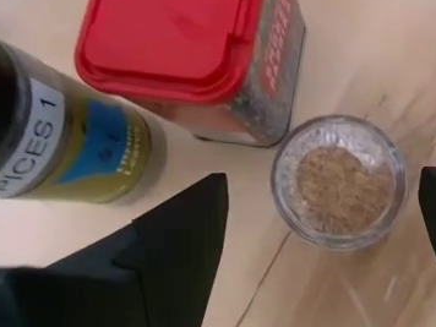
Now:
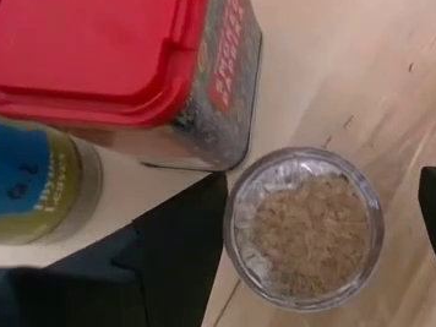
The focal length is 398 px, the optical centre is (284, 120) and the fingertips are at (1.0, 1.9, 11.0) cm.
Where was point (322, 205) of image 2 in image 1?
[354, 162]
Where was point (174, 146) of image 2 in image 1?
[230, 121]
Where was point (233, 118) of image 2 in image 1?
[278, 100]
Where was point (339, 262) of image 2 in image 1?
[365, 209]
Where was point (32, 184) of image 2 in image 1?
[116, 150]
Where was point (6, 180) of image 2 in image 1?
[99, 146]
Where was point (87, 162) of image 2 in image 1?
[154, 135]
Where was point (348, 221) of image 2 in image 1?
[375, 176]
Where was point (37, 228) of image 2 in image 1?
[118, 188]
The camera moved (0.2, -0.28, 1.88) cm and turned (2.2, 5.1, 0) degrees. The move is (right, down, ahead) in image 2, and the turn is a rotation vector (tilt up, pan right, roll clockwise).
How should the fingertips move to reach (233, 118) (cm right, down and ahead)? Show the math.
In image 1: (278, 100)
Lens distortion: small
Without the rotation = (278, 100) rotated by (-2.2, -5.1, 0) degrees = (242, 115)
Parallax in x = 242 - 233 = 9 px, too small to triangulate
Depth by eye ≈ 12.3 cm
Right of the camera = (x - centre x) × depth / focal length = (233 - 284) × 12.3 / 398 = -1.6 cm
Down from the camera = (y - centre y) × depth / focal length = (118 - 120) × 12.3 / 398 = -0.1 cm
From the fingertips = (right, down, depth) - fingertips = (-1.6, -0.1, 12.3) - (1.0, 1.9, 11.0) = (-2.6, -2.0, 1.3) cm
If I closed now, would that point be between the fingertips? no
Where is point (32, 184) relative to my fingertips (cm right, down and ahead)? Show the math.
In image 1: (116, 150)
Lens distortion: small
Without the rotation = (116, 150) rotated by (-2.2, -5.1, 0) degrees = (72, 167)
Parallax in x = 72 - 32 = 40 px
Pixels from centre = 72 - 284 = -212 px
Depth = (focal length × move right - pixels from centre × move ahead) / parallax = (398 × 0.2 - (-212) × 1.88) / 40 = (79.6 - (-398.56)) / 40 = 478.16 / 40 = 12.0 cm
Right of the camera = (x - centre x) × depth / focal length = (32 - 284) × 12.0 / 398 = -7.6 cm
Down from the camera = (y - centre y) × depth / focal length = (184 - 120) × 12.0 / 398 = 1.9 cm
From the fingertips = (right, down, depth) - fingertips = (-7.6, 1.9, 12.0) - (1.0, 1.9, 11.0) = (-8.6, 0.0, 1.0) cm
If I closed now, would that point be between the fingertips? no
